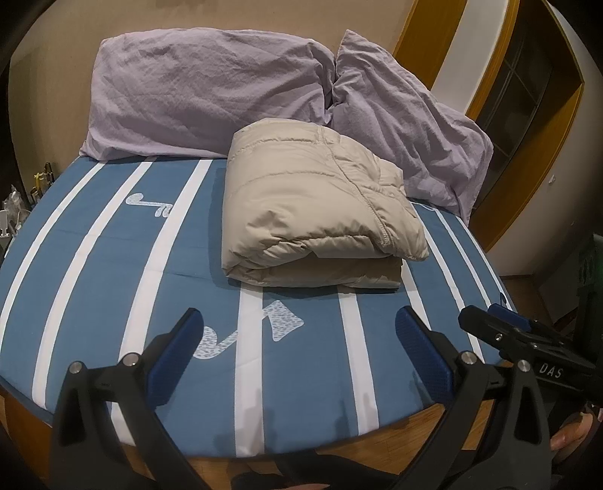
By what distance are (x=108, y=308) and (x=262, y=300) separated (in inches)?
7.74

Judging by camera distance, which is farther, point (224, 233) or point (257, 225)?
point (224, 233)

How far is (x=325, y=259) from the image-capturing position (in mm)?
278

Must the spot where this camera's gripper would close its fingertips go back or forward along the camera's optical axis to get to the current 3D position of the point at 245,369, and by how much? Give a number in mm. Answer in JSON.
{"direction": "forward", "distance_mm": 81}

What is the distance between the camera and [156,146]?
39.6 centimetres

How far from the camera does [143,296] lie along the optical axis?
22.5 cm

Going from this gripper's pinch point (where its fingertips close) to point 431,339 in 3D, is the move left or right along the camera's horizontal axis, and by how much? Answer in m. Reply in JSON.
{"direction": "right", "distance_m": 0.054}

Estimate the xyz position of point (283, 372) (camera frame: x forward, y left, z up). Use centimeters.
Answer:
(22.0, 1.8, -13.4)

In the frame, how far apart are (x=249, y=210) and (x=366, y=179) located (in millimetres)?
175

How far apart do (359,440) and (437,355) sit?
0.647ft

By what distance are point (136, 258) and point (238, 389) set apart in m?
0.210

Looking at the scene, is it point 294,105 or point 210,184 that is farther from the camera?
point 294,105

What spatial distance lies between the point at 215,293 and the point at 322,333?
13.8cm

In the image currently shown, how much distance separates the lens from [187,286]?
0.255m

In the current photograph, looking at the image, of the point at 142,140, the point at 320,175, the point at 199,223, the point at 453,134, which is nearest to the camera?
the point at 320,175

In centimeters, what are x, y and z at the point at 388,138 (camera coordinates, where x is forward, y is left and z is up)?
(48.6, -21.1, 25.8)

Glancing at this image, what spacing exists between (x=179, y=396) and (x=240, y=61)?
1.802 feet

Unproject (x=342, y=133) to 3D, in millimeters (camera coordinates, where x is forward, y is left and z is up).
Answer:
(495, -98, 264)

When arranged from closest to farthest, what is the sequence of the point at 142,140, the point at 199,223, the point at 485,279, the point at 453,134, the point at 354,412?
1. the point at 354,412
2. the point at 199,223
3. the point at 142,140
4. the point at 485,279
5. the point at 453,134

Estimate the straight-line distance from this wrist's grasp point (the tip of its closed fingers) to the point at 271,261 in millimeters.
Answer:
122

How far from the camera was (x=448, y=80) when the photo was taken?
0.486m

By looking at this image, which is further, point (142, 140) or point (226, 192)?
point (142, 140)

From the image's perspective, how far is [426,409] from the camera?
21.3cm

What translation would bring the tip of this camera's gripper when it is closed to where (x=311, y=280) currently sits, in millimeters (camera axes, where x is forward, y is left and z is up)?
(155, -13, -8)

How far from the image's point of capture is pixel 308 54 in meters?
0.389

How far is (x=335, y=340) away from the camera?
0.263 m

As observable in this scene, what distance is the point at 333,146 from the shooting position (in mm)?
340
